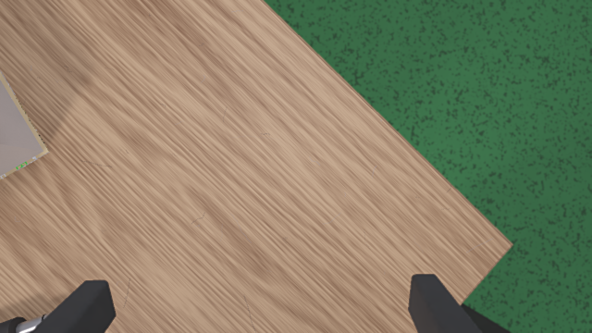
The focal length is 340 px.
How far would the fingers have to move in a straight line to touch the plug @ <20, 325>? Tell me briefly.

14.6 centimeters away.

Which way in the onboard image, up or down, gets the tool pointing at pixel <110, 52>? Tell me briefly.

Up in the wrist-cam view.

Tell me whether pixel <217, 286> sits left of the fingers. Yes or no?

yes

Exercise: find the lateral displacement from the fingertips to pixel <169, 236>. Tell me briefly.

5.5 centimeters to the left to line up with pixel <169, 236>.

